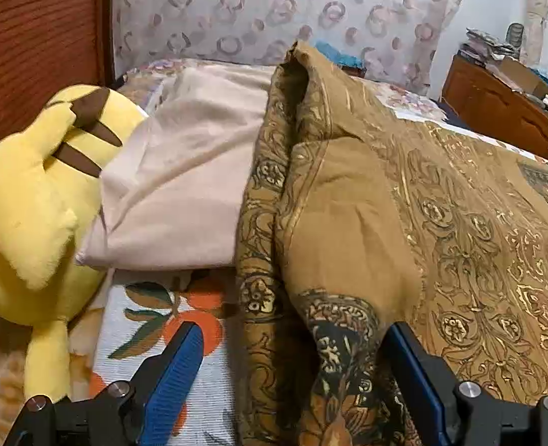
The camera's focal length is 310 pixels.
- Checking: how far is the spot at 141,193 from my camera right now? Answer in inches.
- 6.0 inches.
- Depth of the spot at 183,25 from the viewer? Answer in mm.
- 1587 millimeters.
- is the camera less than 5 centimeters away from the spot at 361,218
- No.
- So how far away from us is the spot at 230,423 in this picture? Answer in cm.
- 9.9 centimeters.
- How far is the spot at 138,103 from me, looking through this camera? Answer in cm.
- 78.6 centimeters.
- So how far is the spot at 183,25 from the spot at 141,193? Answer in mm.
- 1935 millimeters.
